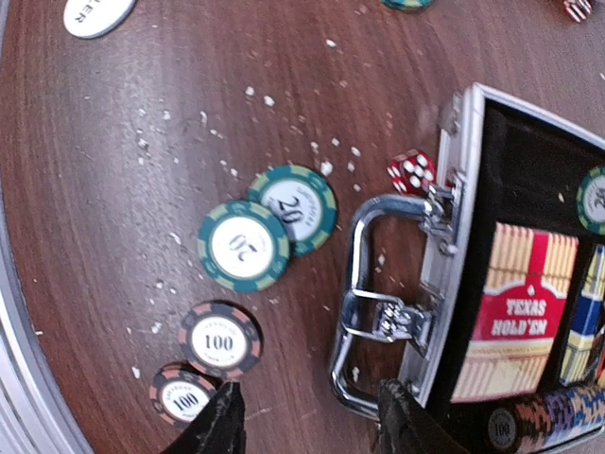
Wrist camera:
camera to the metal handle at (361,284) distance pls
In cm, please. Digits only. 13.7
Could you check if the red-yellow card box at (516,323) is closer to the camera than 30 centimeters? Yes.
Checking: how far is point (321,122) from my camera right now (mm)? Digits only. 139
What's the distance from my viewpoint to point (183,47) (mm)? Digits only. 131
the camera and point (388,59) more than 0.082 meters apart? Yes.
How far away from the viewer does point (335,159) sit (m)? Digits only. 0.142
